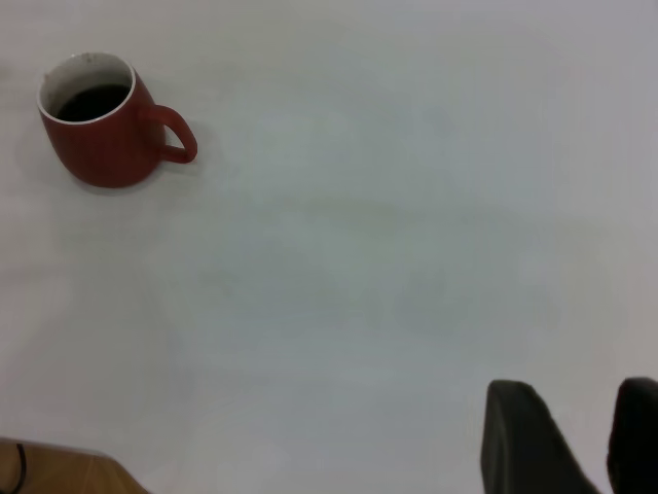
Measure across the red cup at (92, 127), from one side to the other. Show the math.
Actual size ≈ 9.5 cm
Opposite edges: (53, 148), (152, 98)
Apparent size = √((152 - 53)² + (148 - 98)²) = 111 px
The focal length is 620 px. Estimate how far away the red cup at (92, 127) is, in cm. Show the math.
Depth = focal length × actual size / apparent size = 620 × 9.5 / 111 = 53.1 cm
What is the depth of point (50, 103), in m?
0.535
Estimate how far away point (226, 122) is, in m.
0.615
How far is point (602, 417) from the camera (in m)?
0.477
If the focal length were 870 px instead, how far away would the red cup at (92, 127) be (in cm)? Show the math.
Depth = focal length × actual size / apparent size = 870 × 9.5 / 111 = 74.5 cm
